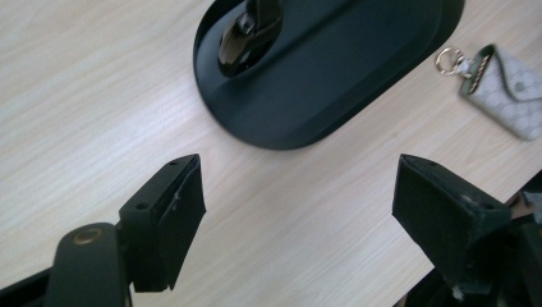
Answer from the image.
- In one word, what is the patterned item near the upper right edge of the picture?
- Pouch
- What's the straight distance from the spot at <37, 288> over to the spot located at <247, 39>? [meters]
- They're about 0.18m apart.
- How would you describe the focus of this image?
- Slightly soft and blurry.
- closer to camera: the spot at <193, 193> or the spot at <178, 100>?
- The spot at <193, 193> is closer to the camera.
- How far apart, point to point, are the spot at <40, 122> and the spot at <178, 100>? [meters]
- My estimate is 0.11m.
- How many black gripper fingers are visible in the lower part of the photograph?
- Two black gripper fingers are visible.
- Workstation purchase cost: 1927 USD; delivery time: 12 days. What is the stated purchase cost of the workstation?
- The stated purchase cost of the workstation is 1927 USD.
- Ranking the spot at <37, 288> and the spot located at <247, 39> by distance from the camera, which comes out farther?
- Probably the spot located at <247, 39>.
